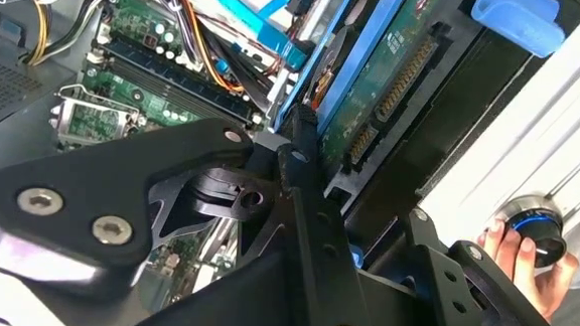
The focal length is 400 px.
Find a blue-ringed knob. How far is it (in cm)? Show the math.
Position in the image: (533, 224)
Edges: (516, 197), (560, 259)
Span in the image = √((560 − 516)² + (259 − 197)²) = 76 px
Physical span ≈ 7.7 cm
Depth = focal length × physical span ÷ span in the image = 400 × 7.7 ÷ 76 = 40.5 cm
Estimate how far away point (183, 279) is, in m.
0.450
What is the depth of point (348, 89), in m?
0.135
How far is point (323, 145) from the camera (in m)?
0.135
